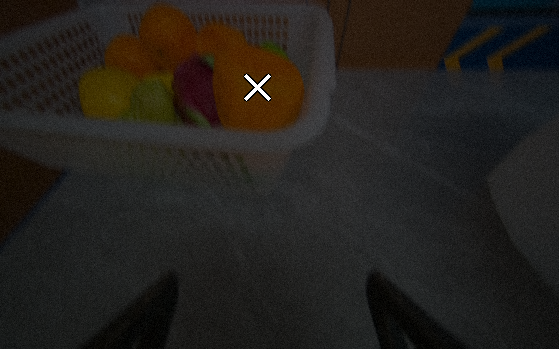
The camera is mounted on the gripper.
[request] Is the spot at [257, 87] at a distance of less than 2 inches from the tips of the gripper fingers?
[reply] No
